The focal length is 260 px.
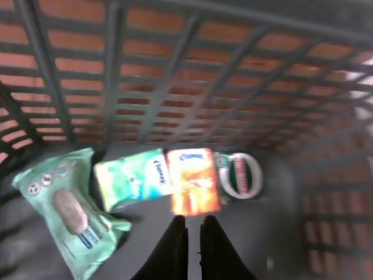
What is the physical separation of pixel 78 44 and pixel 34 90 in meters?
0.061

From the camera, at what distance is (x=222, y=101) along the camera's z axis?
0.212 metres

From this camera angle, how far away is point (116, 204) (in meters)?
0.272

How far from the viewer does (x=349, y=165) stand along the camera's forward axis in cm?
28.3

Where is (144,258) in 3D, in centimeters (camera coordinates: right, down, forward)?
(-4.6, 13.1, 28.9)

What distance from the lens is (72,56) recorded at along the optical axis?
0.465 ft

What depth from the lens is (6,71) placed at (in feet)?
0.488

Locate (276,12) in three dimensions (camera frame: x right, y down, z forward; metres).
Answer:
(0.043, -0.061, 0.122)

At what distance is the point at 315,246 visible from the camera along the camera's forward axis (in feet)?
1.056

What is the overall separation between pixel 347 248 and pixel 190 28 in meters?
0.294

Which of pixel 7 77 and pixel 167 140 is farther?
pixel 167 140

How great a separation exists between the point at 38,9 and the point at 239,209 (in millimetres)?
296

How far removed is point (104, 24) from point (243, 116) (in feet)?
0.525

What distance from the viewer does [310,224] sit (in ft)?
1.083

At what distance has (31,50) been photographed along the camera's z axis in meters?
0.133

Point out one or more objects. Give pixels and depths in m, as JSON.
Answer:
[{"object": "orange packet", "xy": [194, 180], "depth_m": 0.289}]

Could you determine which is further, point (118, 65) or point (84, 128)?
point (84, 128)

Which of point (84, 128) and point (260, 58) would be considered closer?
point (260, 58)
